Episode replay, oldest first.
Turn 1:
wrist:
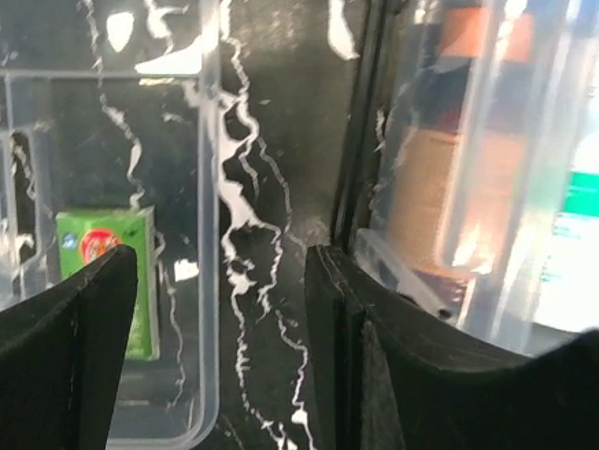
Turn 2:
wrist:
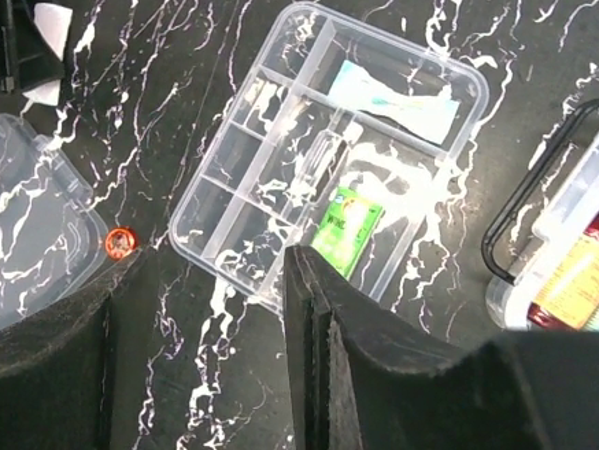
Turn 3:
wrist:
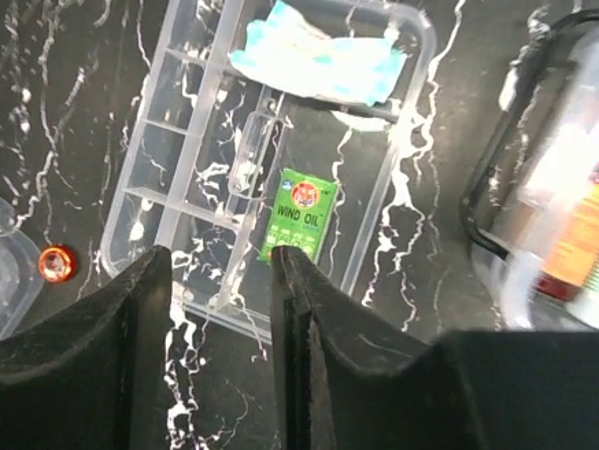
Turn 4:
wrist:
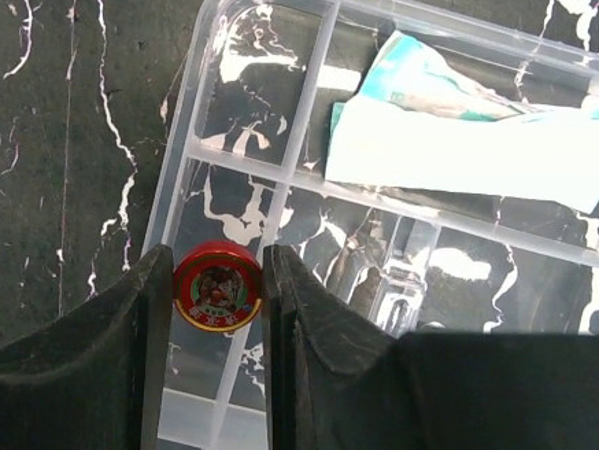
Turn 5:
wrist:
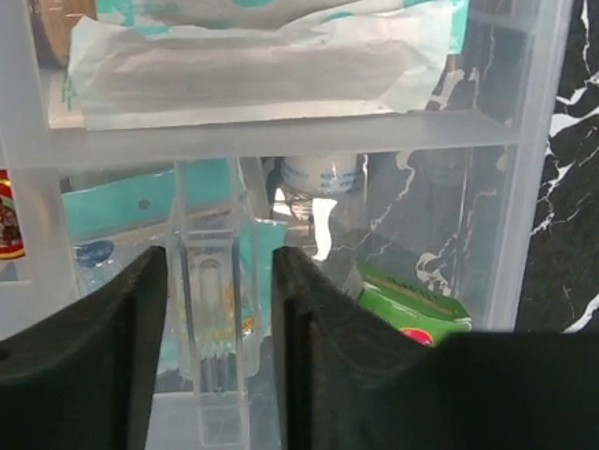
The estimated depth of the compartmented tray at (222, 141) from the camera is 0.107 meters.
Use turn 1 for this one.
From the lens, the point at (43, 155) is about 0.202 meters away.
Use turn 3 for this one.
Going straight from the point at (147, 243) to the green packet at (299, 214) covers 0.112 meters.
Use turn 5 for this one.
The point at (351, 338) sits 0.083 meters from the camera.
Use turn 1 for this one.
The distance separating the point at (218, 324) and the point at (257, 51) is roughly 0.113 meters.
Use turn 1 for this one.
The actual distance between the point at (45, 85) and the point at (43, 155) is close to 0.027 meters.
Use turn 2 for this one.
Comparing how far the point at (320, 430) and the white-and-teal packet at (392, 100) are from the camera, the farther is the white-and-teal packet at (392, 100).
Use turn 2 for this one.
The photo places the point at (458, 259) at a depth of 0.374 meters.
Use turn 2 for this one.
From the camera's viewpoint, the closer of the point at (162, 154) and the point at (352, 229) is the point at (352, 229).
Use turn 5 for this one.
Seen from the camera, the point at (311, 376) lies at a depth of 0.081 meters.
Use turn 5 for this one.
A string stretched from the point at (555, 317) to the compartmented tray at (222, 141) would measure 0.268 meters.
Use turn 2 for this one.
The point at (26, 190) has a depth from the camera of 0.448 meters.
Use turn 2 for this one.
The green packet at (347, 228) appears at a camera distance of 0.366 meters.
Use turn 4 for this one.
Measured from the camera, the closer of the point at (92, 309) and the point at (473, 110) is the point at (92, 309).
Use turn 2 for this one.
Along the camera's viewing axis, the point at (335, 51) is 0.398 meters out.
